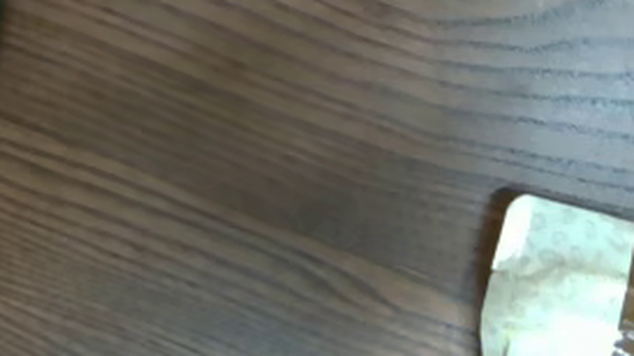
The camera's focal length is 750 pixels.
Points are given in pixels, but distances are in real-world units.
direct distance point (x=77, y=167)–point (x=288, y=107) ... 8.2 cm.
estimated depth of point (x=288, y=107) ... 27.2 cm.
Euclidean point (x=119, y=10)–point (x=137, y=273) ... 9.7 cm.
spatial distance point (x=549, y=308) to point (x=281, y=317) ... 10.0 cm.
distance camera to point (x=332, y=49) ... 26.7 cm.
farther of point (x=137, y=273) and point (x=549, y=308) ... Point (x=137, y=273).
